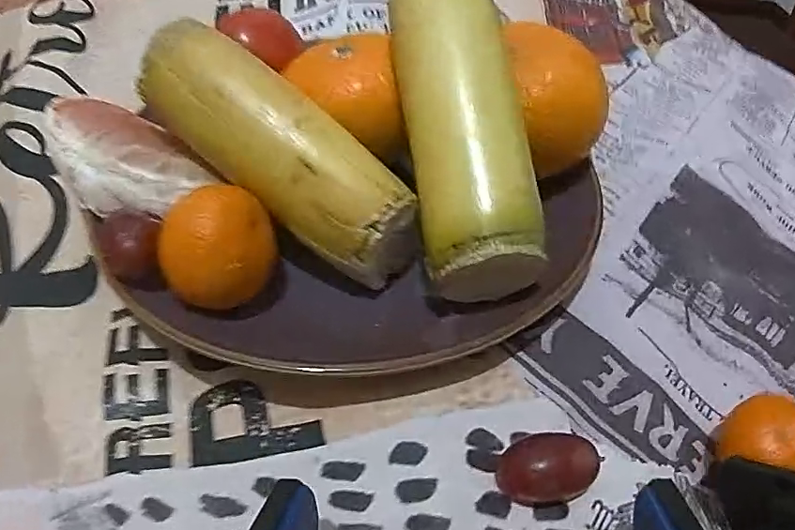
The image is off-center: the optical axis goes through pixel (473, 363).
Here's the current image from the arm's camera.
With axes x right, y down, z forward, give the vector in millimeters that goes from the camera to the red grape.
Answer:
[17, 34, 149]
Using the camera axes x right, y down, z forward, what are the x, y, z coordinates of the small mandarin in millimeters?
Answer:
[84, 30, 151]
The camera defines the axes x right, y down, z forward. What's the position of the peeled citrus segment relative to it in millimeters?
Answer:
[-113, -56, 154]
